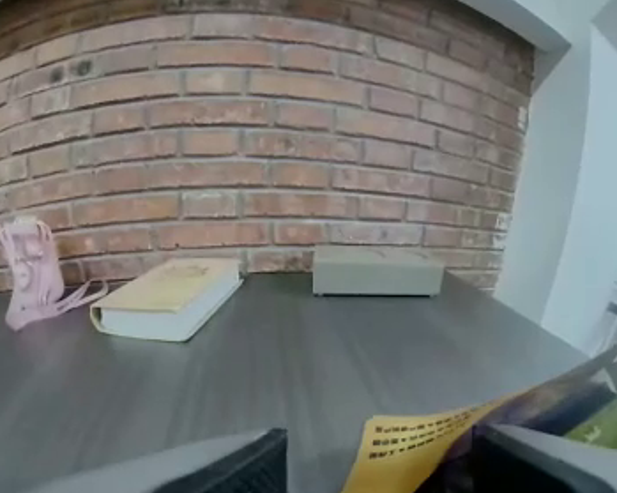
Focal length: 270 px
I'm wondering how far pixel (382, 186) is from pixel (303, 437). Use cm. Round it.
Best guess: 52 centimeters.
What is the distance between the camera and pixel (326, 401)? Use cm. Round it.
Pixel (326, 401) sits about 22 centimeters away.
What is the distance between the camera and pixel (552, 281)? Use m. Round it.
About 0.49 meters.
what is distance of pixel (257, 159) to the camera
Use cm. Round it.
54 centimeters.
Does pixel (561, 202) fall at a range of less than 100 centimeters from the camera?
Yes.
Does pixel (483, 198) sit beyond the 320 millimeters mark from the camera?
Yes.
